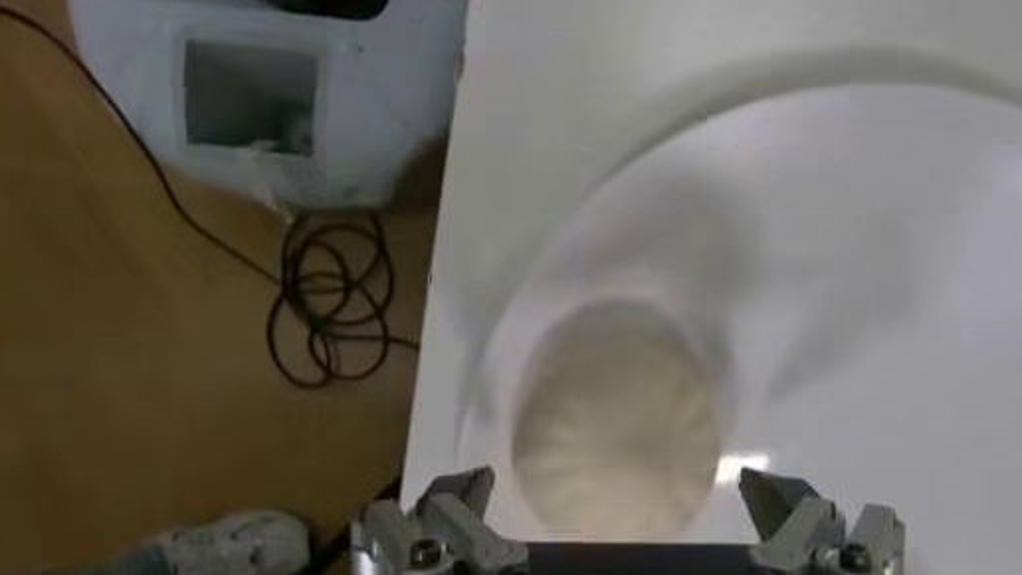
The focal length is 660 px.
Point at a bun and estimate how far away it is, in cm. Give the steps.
Location: (616, 421)
Edge pixels: (513, 438), (717, 438)
Apparent span = 717 - 513 = 204 px
Real span ≈ 7.5 cm
Distance = focal length * real span / apparent span = 660 * 7.5 / 204 = 24.3 cm
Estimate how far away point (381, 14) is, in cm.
78.3
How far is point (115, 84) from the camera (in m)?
0.81
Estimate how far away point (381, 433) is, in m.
1.08
